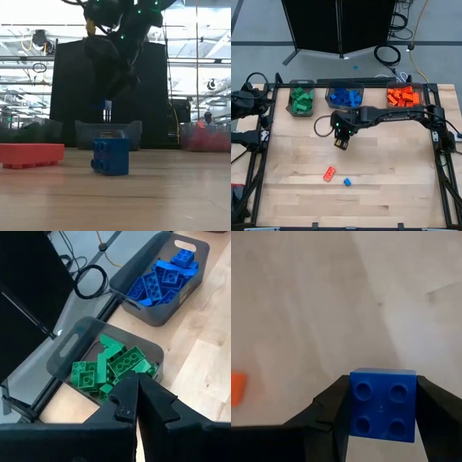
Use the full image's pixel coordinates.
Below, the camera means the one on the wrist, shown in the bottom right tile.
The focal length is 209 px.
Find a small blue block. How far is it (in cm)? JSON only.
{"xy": [383, 404], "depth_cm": 9.7}
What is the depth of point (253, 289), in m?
0.227
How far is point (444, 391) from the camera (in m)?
0.085
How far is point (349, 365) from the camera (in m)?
0.211
